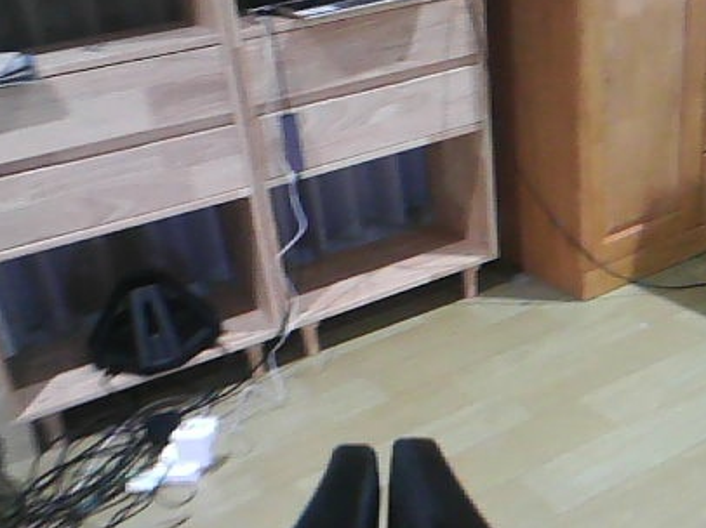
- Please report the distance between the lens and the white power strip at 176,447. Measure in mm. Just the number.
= 1677
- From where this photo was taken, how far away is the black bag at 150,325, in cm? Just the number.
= 182.0
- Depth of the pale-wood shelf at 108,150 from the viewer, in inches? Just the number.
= 63.8
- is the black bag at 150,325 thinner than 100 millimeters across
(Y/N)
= N
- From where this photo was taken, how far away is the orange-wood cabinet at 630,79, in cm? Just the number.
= 194.4
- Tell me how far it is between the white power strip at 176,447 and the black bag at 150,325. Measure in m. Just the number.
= 0.285
